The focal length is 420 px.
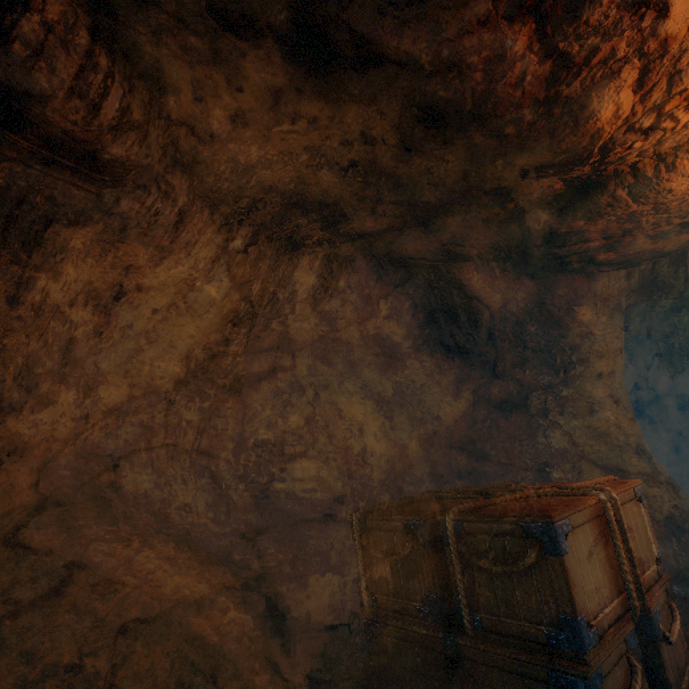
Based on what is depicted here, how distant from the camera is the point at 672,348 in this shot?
1212 centimetres

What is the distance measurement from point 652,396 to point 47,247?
19.6 meters

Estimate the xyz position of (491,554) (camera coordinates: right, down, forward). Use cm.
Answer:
(113, 162, 333)

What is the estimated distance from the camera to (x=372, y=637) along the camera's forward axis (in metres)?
4.03

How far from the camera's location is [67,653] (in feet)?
10.2

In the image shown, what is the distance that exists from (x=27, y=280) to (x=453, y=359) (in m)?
6.60

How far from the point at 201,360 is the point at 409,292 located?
145 inches

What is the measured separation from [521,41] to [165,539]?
16.7 feet

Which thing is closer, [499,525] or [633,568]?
[499,525]

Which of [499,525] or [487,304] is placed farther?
[487,304]

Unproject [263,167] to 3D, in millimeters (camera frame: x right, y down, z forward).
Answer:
(-805, -1744, 4155)

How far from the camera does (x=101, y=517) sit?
4.08 m

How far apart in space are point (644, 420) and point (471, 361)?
40.6 feet

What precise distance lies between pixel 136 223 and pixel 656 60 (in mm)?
4168

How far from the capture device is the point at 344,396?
7.38 meters

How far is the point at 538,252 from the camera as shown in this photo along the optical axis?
6644 mm

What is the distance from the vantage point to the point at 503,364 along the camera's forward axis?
333 inches

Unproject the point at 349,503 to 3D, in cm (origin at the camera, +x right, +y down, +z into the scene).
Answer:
(8, 261, 698)

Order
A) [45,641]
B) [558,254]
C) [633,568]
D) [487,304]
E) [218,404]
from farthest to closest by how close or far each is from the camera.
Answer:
[487,304], [558,254], [218,404], [633,568], [45,641]

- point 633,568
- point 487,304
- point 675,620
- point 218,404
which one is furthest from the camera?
point 487,304

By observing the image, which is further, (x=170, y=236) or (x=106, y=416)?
(x=106, y=416)

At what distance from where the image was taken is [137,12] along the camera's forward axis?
105 inches

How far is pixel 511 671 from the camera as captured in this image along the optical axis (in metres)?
3.07
